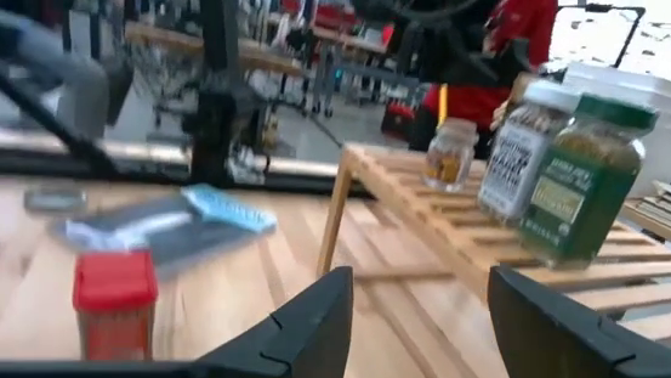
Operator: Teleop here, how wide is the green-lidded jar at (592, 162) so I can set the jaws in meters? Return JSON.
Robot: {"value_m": 0.053}
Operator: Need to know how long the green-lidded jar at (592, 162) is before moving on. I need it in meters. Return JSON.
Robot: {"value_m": 0.106}
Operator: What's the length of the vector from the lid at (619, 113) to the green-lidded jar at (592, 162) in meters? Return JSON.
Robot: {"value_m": 0.030}
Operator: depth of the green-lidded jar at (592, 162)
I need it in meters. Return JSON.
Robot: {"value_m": 0.230}
